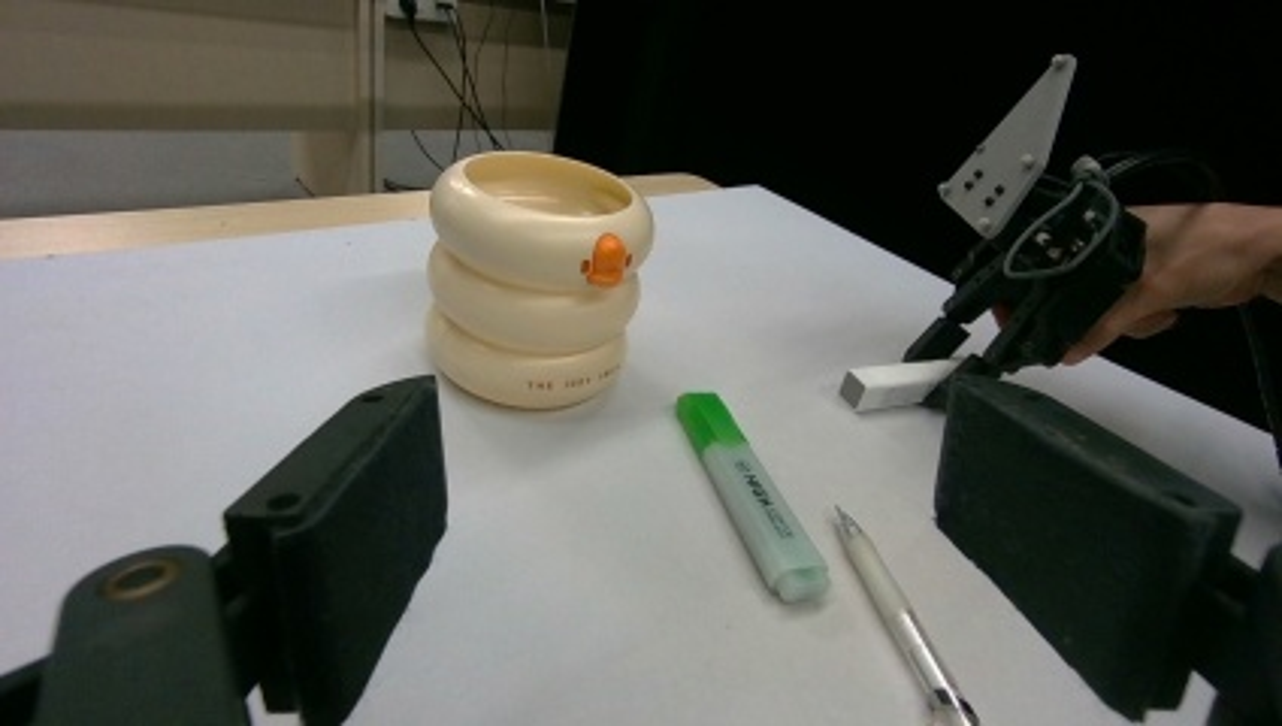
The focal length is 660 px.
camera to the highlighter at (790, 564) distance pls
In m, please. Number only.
0.253
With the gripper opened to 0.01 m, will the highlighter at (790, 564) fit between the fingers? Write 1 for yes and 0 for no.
0
